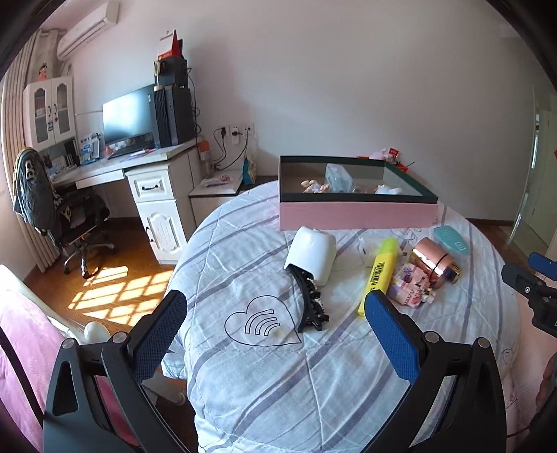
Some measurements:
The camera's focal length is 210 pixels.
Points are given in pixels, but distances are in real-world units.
The vector from point [401, 264] to point [225, 110] has a length of 143.8 cm.
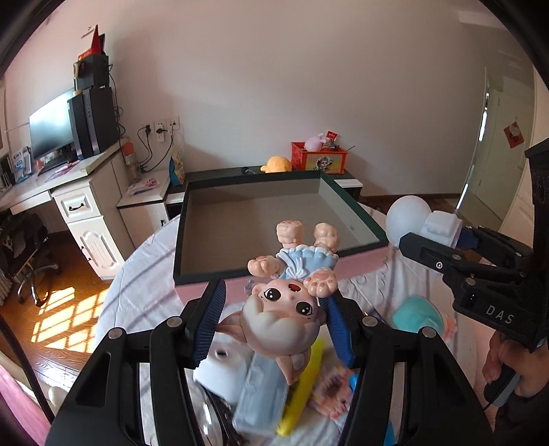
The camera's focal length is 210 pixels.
The vector from point [193, 57] to point [217, 290] has a length of 135.0 cm.
